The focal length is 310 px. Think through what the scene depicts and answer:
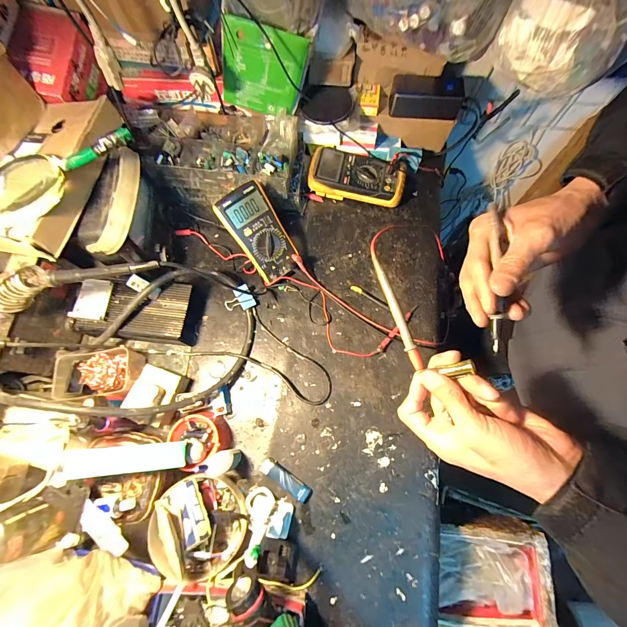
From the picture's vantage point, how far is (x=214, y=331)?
1.865 feet

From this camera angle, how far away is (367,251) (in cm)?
60.3

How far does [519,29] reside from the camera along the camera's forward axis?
401mm

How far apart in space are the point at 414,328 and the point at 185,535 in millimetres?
468

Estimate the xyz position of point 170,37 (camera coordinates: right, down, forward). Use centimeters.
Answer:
(-18.4, -35.6, 39.8)

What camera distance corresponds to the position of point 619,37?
364 mm

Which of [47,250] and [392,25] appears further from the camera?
[392,25]

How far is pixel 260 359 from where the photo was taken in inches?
21.53

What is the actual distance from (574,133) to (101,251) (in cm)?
101.5

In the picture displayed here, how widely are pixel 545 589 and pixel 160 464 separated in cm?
61.8

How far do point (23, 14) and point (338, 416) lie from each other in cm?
79.9

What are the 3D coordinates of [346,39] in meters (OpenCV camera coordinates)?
(0.056, -0.463, 0.523)

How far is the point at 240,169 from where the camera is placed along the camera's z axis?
1.793 ft

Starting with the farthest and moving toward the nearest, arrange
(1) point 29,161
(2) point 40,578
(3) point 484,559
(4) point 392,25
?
(3) point 484,559 → (4) point 392,25 → (1) point 29,161 → (2) point 40,578

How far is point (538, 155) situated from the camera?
2.615 feet

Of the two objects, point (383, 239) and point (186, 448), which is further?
point (383, 239)

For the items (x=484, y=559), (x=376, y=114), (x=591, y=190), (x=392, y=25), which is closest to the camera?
(x=591, y=190)

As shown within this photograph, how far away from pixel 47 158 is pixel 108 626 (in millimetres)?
570

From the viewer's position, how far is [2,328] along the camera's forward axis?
43.9cm

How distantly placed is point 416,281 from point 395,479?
0.340m

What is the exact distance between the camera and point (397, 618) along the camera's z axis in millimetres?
430

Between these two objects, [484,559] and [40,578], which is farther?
[484,559]

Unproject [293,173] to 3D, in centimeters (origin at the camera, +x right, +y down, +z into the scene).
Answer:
(-3.9, -27.5, 61.0)
